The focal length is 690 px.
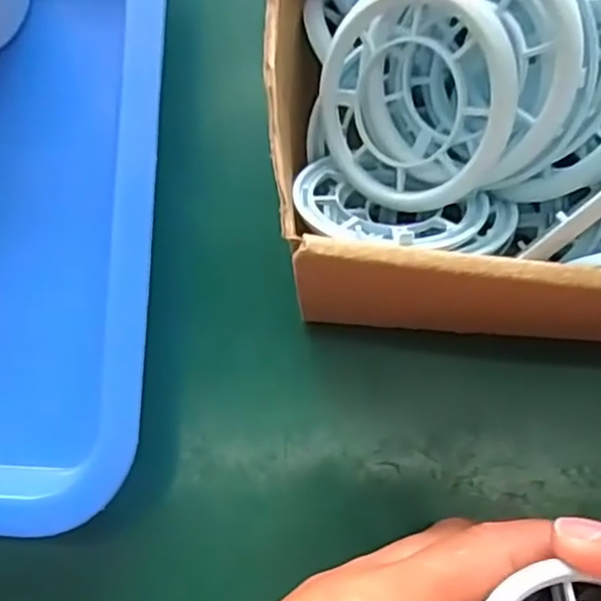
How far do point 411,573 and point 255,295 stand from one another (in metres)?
0.12

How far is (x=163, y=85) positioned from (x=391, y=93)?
8.2cm

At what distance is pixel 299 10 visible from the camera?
0.25m

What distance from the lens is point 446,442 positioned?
0.24 metres

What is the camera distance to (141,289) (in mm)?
233

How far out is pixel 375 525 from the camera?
24.0 centimetres

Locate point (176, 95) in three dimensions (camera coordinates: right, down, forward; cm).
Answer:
(-4.4, -6.7, 26.1)

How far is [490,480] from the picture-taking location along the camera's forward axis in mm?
240

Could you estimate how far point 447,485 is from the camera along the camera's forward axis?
0.787 feet

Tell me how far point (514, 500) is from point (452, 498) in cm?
2.1

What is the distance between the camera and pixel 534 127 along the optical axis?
20.2 cm

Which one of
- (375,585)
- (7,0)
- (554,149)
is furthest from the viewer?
(7,0)

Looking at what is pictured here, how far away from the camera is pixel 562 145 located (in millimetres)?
211

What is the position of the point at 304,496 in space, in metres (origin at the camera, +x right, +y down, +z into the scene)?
(0.002, 0.072, 0.241)

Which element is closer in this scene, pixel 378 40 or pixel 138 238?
pixel 378 40

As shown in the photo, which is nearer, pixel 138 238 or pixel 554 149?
pixel 554 149

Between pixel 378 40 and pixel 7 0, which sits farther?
pixel 7 0

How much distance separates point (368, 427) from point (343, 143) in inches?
3.70

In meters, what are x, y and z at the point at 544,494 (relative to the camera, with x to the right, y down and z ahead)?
(0.085, 0.069, 0.238)

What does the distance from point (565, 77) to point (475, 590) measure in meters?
0.13

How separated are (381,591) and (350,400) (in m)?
0.09

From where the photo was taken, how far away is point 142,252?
0.778ft

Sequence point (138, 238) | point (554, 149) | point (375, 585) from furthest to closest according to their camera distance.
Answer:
point (138, 238) > point (554, 149) > point (375, 585)
